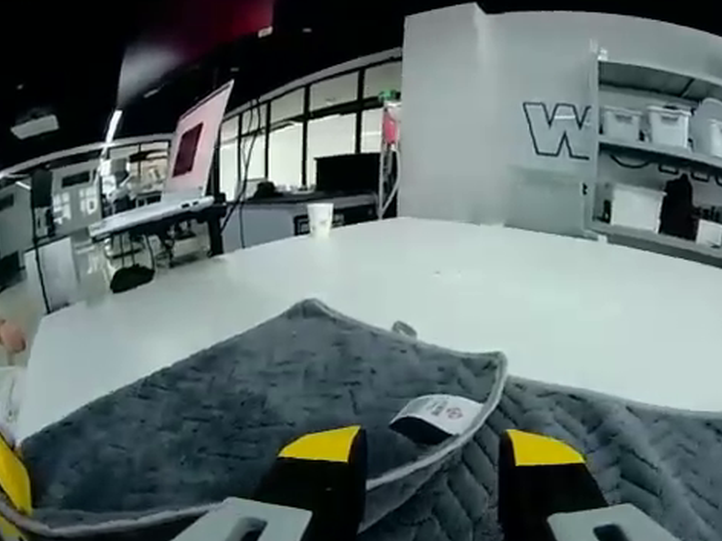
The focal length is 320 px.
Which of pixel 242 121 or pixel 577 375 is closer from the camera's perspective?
pixel 577 375

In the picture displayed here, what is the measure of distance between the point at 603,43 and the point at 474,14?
1.11 metres

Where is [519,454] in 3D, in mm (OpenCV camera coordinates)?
(44, 55, 75)

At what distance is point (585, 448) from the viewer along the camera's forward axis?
0.13 meters

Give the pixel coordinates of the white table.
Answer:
(589, 301)

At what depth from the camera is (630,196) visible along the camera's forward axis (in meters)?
1.52

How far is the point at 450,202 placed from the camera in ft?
8.34

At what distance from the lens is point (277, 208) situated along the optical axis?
2.31 m

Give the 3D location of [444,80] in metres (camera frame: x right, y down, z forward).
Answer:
(0.618, -1.620, 2.316)

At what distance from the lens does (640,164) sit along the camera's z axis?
166.7 centimetres

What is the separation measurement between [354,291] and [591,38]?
2.90 meters

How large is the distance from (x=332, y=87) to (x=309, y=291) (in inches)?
168.64

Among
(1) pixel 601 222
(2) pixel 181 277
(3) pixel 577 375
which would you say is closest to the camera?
(3) pixel 577 375

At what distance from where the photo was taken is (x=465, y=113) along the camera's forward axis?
2.29 m

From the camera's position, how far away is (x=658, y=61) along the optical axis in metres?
1.29

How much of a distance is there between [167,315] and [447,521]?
398 mm

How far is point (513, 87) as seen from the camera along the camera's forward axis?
2.19m

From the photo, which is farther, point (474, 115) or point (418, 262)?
point (474, 115)
